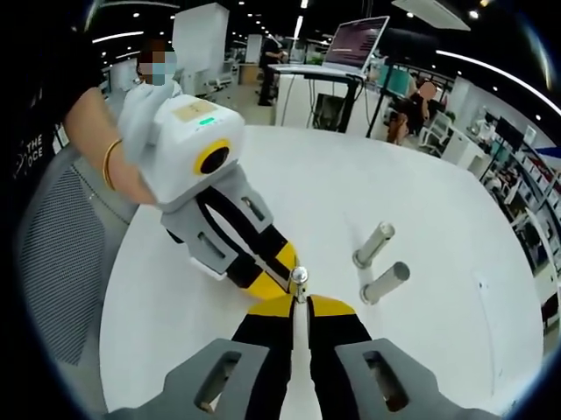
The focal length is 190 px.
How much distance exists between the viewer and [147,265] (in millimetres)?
168

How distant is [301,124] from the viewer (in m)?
1.903

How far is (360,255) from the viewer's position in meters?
0.205

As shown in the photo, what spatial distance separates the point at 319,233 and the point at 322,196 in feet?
0.239

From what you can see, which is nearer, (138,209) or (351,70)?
(138,209)

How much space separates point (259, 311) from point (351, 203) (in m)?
0.239

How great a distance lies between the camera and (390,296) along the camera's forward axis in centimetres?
18.4

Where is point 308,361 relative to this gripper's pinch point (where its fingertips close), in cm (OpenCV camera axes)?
(1.1, 7.6, 0.6)

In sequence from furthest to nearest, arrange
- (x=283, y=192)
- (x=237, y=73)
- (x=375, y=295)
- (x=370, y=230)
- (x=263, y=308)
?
1. (x=237, y=73)
2. (x=283, y=192)
3. (x=370, y=230)
4. (x=375, y=295)
5. (x=263, y=308)

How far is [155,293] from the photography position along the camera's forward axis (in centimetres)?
14.9

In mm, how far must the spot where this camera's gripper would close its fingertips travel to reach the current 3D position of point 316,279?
72

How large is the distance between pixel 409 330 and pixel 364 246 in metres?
0.123

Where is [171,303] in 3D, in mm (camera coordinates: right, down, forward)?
(-127, 95, 148)

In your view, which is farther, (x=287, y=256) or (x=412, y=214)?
(x=412, y=214)

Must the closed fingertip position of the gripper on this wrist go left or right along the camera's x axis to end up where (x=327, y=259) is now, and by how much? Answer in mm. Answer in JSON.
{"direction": "right", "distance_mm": 37}

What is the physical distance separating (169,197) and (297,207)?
0.192 m

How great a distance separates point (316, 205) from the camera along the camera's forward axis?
27.2 centimetres

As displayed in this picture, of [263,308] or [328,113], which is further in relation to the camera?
[328,113]

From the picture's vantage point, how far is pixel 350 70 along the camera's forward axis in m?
0.428

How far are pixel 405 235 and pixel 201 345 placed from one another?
30.7 cm

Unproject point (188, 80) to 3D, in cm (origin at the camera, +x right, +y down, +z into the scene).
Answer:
(-174.0, -223.0, 211.9)

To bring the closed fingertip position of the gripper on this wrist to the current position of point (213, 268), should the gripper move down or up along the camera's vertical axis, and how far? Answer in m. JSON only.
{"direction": "up", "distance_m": 0.022}

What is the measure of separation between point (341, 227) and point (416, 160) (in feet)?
1.421

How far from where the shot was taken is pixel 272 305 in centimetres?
9.4

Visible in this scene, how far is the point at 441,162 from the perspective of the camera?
0.533m

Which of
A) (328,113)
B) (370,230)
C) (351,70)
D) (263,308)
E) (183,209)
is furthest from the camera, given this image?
(328,113)

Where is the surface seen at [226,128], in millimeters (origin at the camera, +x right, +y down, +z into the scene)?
(-36, -46, 89)
